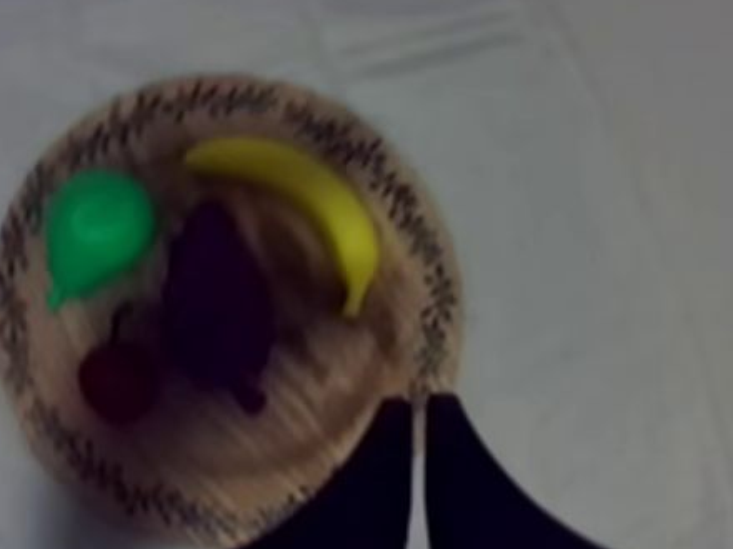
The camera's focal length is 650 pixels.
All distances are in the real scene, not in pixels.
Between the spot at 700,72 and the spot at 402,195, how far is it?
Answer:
The distance is about 25.3 centimetres.
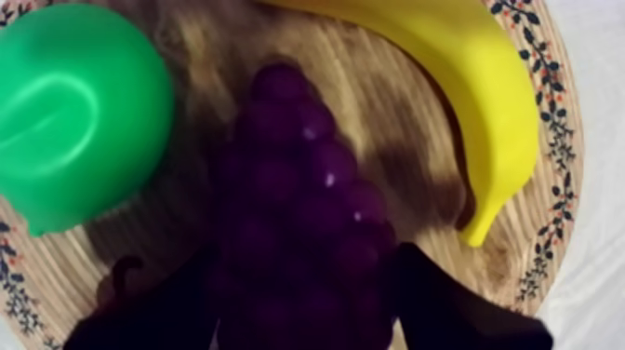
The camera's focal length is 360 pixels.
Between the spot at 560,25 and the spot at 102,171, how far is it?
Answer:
The distance is about 20.8 centimetres.
